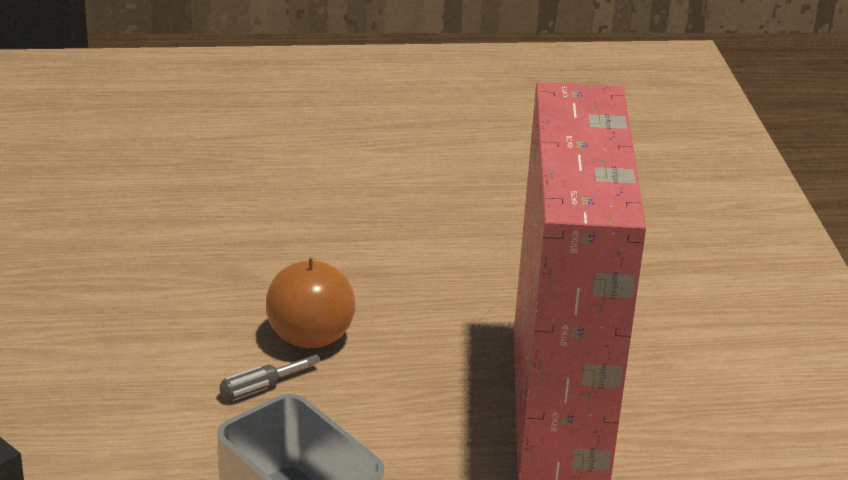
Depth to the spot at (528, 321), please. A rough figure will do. Roughly 1.06m.
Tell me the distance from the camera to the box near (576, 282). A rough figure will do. Roughly 0.98m.
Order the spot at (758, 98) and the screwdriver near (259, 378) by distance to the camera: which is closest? The screwdriver near (259, 378).
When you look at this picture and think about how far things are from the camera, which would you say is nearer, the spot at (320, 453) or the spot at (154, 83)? The spot at (320, 453).
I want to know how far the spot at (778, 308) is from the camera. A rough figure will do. Roughly 1.26m.
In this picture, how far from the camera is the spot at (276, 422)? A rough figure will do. Roughly 1.05m.
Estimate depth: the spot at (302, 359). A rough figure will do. Roughly 1.17m.
